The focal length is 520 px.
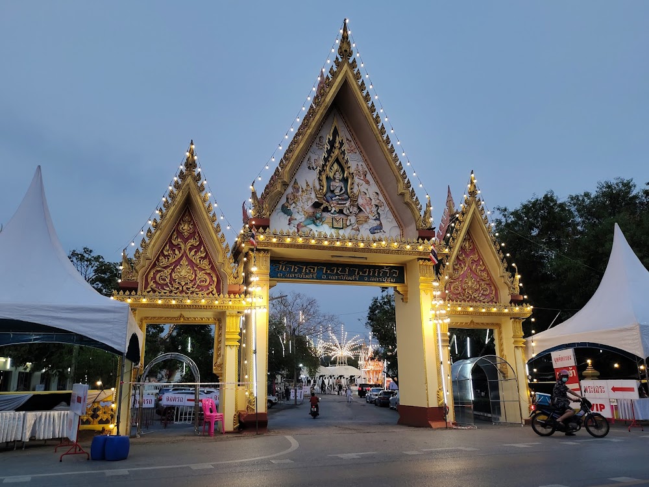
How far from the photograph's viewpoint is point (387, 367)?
37125 millimetres

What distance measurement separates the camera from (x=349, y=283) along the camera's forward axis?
16438 mm

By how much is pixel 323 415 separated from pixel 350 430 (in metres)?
9.03

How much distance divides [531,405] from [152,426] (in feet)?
40.6

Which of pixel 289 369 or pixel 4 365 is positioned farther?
pixel 289 369

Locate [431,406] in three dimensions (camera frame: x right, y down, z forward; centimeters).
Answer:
(312, 474, 1507)

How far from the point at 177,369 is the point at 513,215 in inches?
962

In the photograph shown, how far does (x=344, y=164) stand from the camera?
16609 mm

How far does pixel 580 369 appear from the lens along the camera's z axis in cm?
2117

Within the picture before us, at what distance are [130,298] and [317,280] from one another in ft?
17.9

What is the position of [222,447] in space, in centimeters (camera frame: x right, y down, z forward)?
(-212, 421, 1070)

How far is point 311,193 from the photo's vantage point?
52.7 ft

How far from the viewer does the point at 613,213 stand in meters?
24.1

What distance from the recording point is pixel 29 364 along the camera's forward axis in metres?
26.2

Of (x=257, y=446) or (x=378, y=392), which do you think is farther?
(x=378, y=392)

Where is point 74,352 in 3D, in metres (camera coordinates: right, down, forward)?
(-8.29, 3.62, 17.11)

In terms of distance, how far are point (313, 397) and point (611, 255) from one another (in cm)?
1243

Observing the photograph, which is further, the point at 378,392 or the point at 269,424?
the point at 378,392

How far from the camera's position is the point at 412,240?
52.5 feet

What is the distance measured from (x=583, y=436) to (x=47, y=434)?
12190 millimetres

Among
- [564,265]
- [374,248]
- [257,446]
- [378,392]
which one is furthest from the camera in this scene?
[378,392]

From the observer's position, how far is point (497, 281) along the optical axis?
58.4ft

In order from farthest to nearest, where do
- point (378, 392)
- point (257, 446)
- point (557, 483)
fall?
point (378, 392) → point (257, 446) → point (557, 483)
